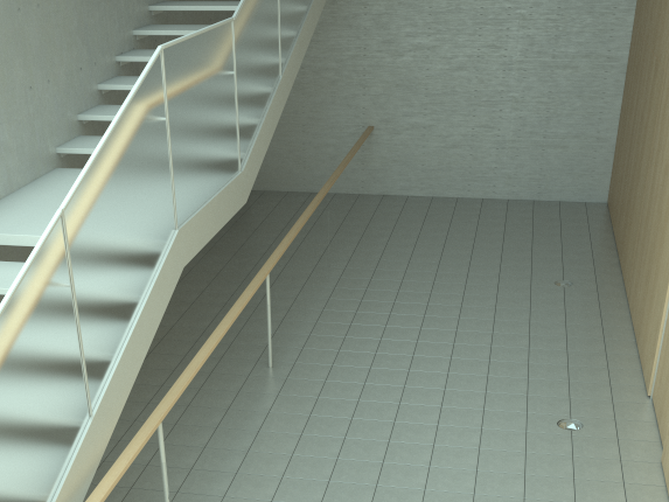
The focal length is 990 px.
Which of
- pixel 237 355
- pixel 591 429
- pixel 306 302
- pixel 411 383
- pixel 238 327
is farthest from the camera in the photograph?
pixel 306 302

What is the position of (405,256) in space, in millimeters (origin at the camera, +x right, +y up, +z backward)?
(779, -78, -11278)

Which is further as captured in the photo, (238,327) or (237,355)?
(238,327)

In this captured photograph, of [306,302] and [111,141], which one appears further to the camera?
[306,302]

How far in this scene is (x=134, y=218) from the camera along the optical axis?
18.2ft

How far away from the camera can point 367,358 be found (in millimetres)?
8542

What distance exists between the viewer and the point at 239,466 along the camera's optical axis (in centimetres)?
673

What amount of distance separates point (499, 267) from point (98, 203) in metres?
6.50

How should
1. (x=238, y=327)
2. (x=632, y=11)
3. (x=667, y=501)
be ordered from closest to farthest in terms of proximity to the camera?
(x=667, y=501)
(x=238, y=327)
(x=632, y=11)

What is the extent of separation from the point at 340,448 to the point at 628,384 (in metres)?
2.55

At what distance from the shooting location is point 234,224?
493 inches

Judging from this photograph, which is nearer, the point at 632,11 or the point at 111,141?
the point at 111,141

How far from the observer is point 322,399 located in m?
7.76

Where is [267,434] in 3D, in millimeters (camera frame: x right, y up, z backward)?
(-483, -1314, -7189)

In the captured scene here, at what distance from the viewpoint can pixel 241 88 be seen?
766 cm

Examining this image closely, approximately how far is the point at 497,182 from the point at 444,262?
2.78 metres

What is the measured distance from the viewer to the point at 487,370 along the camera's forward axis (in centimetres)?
830

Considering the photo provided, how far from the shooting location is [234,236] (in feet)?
39.5

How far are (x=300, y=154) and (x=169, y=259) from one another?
7.91 meters

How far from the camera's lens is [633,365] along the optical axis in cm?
838

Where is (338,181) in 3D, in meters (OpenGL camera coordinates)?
(0.04, 0.86, -13.88)

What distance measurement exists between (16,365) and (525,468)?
3800 mm

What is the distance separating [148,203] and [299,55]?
4068 millimetres
